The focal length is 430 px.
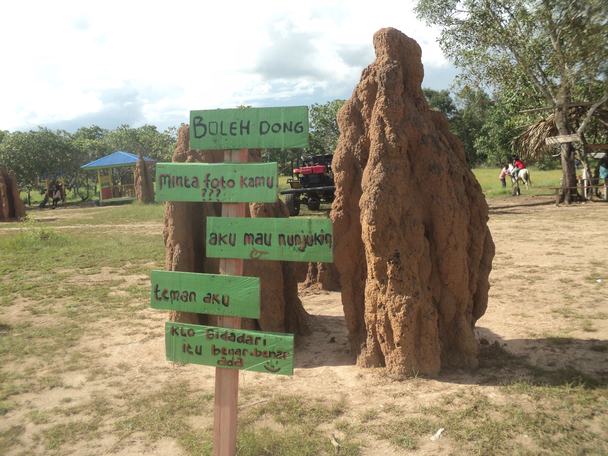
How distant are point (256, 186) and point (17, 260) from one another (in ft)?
31.6

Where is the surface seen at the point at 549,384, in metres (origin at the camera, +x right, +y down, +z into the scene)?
(2.21, 1.41, 3.87)

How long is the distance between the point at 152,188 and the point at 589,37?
952 inches

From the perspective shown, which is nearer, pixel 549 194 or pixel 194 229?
pixel 194 229

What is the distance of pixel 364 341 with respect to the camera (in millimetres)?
4672

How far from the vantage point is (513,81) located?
49.3ft

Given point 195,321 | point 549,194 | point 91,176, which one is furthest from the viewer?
point 91,176

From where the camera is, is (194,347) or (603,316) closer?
(194,347)

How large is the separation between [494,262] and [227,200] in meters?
7.21

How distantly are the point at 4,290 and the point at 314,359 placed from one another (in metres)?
6.07

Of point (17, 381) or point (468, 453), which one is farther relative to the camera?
point (17, 381)

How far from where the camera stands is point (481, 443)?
3.13 meters

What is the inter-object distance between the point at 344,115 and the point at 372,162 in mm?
874

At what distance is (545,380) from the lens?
3957mm

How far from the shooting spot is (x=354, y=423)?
351 cm

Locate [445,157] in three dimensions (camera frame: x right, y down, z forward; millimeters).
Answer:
(1451, -721, 4391)

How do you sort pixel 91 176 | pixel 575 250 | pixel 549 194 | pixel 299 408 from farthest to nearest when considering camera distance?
pixel 91 176 → pixel 549 194 → pixel 575 250 → pixel 299 408

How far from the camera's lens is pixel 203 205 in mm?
5766

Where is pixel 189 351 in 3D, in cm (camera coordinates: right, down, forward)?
(-80, 87, 302)

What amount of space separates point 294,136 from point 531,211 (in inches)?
579

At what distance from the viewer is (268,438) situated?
3.34m

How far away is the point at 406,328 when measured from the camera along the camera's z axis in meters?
4.06

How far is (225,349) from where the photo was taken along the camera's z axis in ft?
9.62
